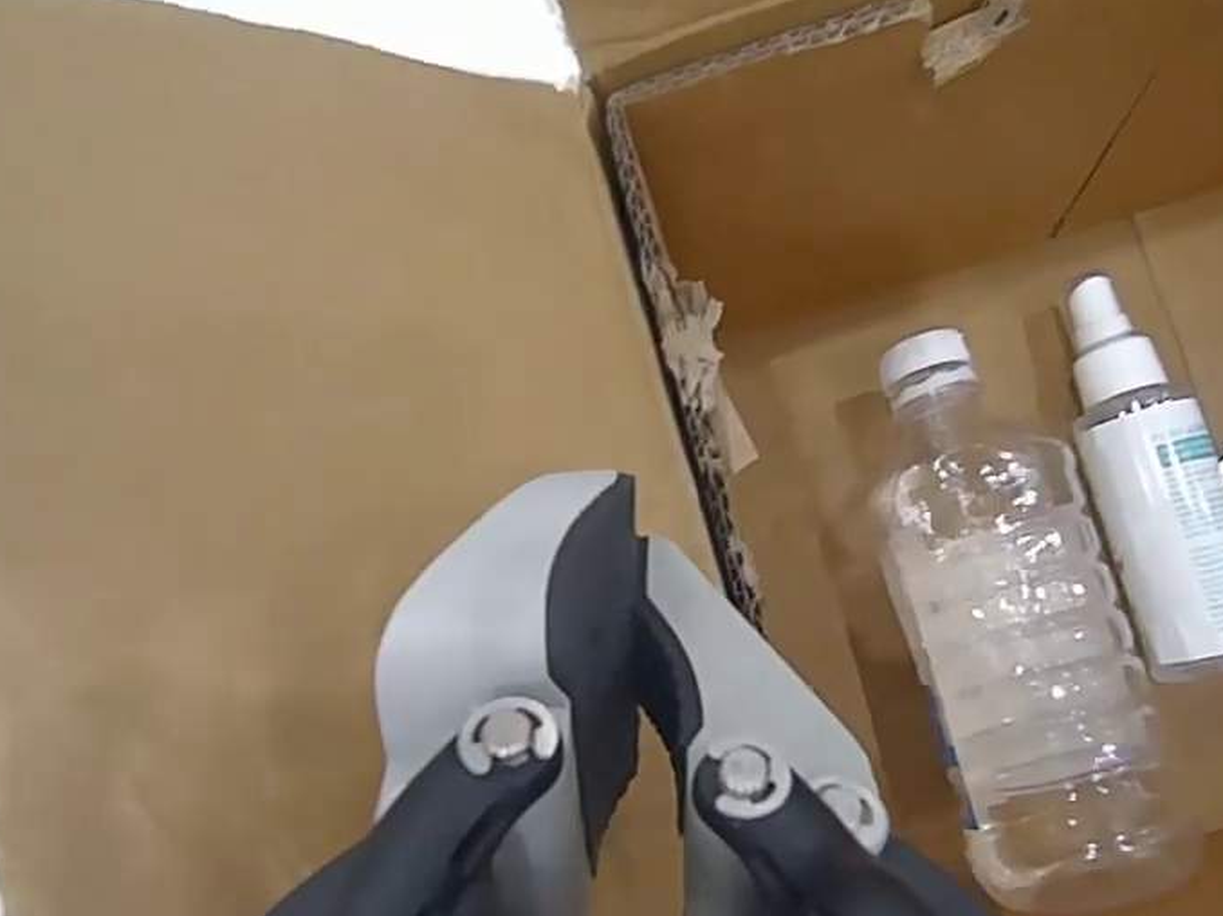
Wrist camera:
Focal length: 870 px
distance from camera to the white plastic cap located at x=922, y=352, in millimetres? 284 millimetres
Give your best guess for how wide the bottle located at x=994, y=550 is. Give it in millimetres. 66 millimetres
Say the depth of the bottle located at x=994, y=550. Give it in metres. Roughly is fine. 0.28 metres
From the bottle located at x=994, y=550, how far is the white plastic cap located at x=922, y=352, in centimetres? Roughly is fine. 7 centimetres
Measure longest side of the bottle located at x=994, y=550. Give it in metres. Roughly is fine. 0.18 metres
